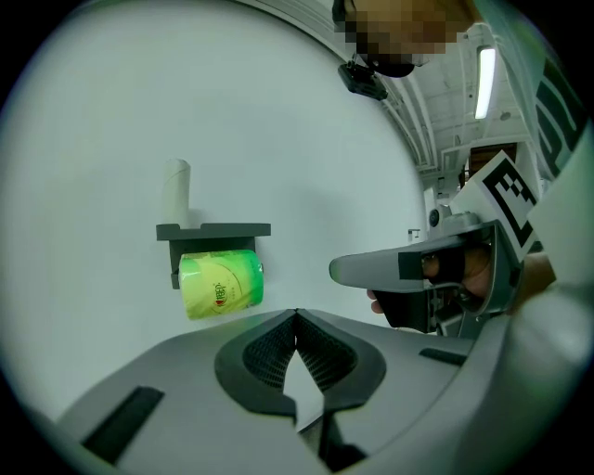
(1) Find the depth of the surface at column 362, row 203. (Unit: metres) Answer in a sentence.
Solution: Its depth is about 0.547 m.
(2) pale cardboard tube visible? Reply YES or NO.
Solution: YES
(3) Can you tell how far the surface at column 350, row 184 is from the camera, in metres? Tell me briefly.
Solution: Approximately 0.497 m.
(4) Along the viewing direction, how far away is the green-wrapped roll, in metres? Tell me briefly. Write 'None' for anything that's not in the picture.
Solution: Maybe 0.151 m.
